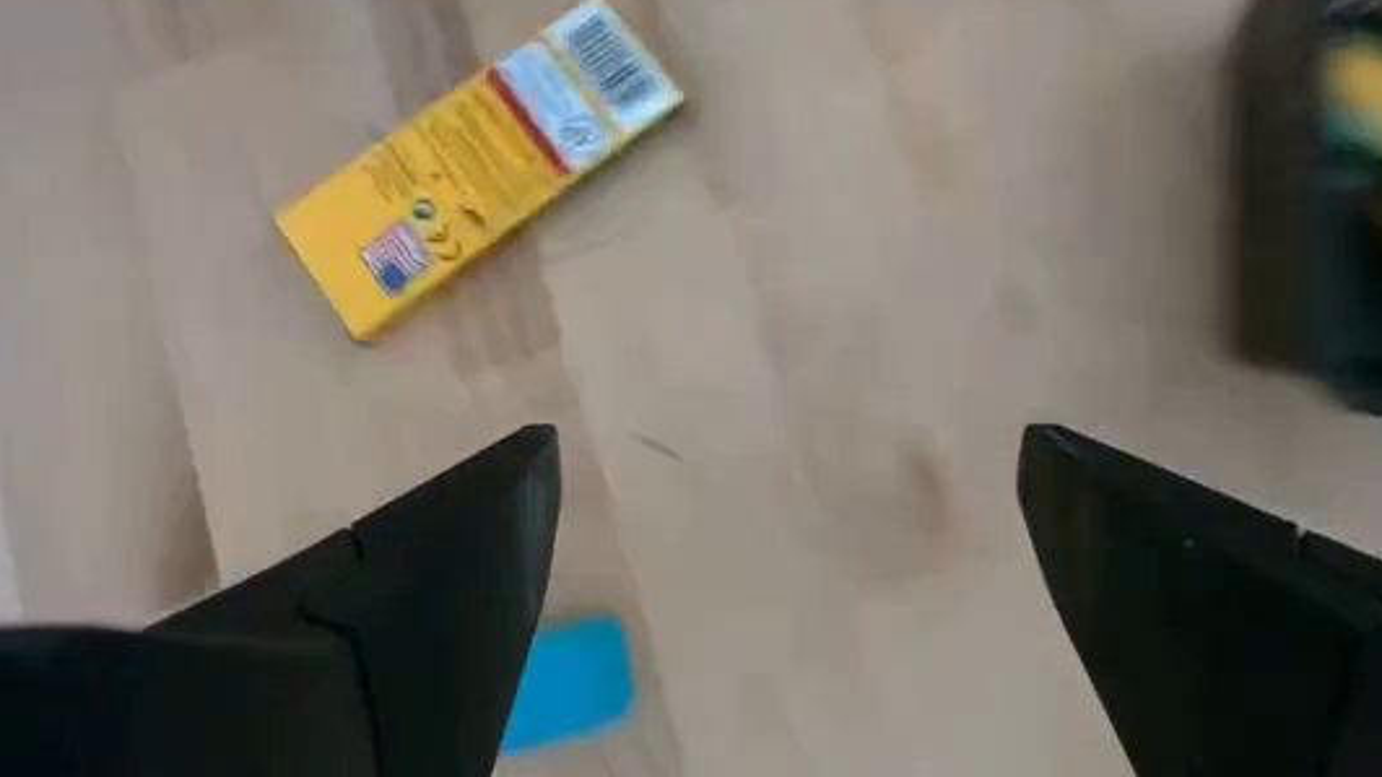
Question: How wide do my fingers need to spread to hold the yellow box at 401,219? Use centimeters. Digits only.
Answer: 3.7

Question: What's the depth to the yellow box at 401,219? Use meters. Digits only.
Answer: 0.206

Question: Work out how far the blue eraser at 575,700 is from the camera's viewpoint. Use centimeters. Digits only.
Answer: 18.9

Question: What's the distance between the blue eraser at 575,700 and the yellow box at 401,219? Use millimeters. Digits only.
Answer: 120

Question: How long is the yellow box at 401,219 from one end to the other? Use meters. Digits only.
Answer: 0.097

